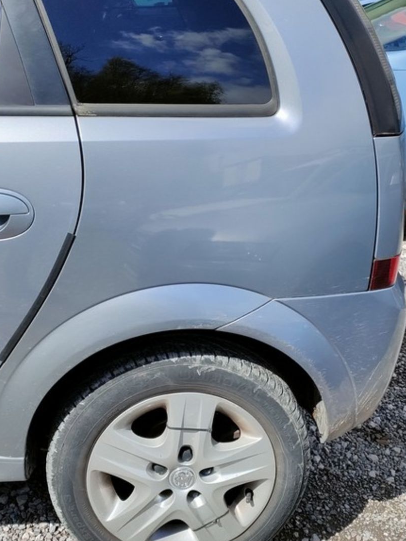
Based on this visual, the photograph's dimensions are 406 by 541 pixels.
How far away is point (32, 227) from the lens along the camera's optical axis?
149 centimetres

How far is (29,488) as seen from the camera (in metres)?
2.23

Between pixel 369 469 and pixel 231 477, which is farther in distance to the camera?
pixel 369 469

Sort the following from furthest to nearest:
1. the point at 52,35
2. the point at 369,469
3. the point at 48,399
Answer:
the point at 369,469, the point at 48,399, the point at 52,35

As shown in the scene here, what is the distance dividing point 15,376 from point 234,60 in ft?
3.00

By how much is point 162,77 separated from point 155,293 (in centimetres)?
50

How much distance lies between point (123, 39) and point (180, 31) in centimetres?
14

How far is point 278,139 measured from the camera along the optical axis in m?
1.57

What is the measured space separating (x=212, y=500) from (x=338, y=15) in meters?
1.28

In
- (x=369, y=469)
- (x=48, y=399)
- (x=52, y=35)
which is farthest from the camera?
(x=369, y=469)

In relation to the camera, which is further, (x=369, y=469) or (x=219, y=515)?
(x=369, y=469)

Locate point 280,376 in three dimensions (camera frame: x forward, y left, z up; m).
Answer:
(1.81, -0.20, -0.28)

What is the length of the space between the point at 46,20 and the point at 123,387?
0.88 meters

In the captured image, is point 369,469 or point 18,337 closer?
point 18,337

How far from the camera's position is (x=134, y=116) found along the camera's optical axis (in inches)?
60.4

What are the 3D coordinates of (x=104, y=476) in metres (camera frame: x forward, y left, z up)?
(1.81, 0.26, -0.54)

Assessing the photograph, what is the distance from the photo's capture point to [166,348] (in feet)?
5.55

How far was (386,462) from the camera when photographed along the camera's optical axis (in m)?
2.48

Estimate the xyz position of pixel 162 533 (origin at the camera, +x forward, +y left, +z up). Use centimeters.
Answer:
(190, 11, -72)

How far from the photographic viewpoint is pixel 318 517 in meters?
2.20

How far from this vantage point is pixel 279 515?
191 cm

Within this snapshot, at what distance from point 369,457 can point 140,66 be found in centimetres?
166

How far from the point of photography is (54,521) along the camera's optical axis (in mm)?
2115
